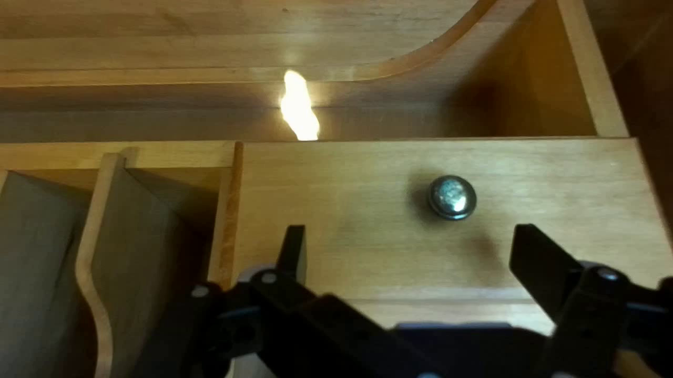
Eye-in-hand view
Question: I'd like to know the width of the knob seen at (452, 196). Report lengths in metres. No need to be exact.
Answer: 0.02

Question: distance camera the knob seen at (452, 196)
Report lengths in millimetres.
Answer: 172

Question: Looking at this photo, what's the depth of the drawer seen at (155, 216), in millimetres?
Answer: 264

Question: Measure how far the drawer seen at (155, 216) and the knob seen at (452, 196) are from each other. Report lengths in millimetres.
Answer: 199

